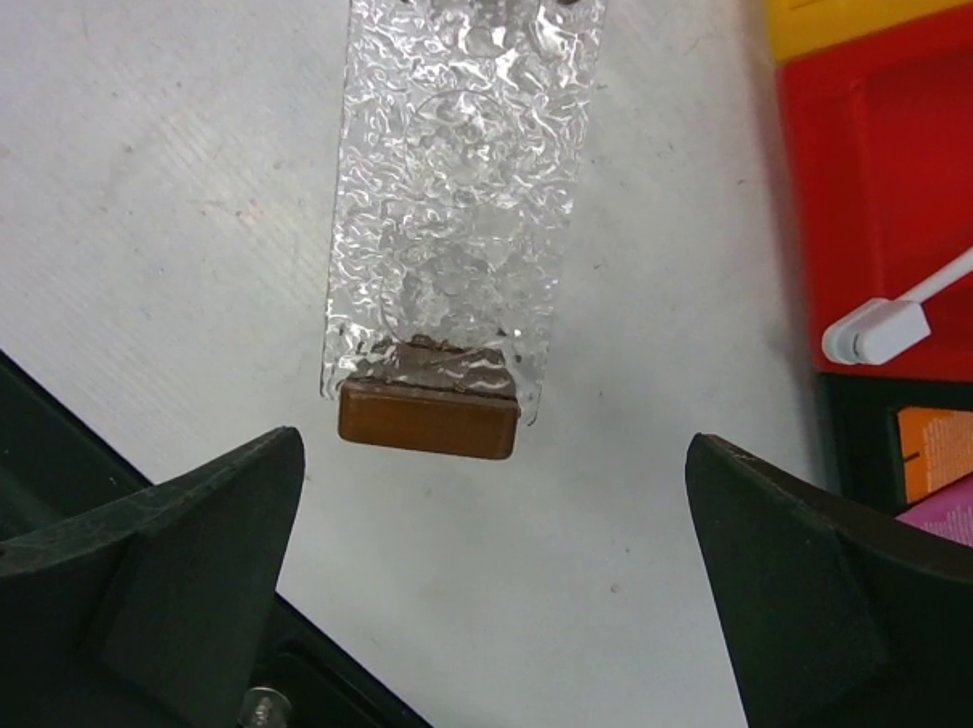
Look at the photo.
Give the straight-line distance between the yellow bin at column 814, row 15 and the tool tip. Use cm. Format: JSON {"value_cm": 18.3}
